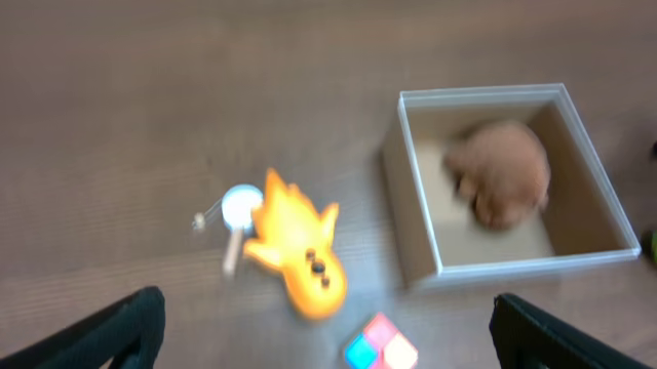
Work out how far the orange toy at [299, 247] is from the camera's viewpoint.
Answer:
Roughly 12.8in.
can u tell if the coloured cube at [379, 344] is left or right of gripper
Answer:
Right.
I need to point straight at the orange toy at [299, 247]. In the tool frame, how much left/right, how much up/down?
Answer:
Left: 1.2in / down: 4.9in.
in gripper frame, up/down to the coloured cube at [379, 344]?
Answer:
Down: 7.5in.
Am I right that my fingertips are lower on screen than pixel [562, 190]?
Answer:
Yes.
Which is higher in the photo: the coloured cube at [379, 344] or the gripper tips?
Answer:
The gripper tips.
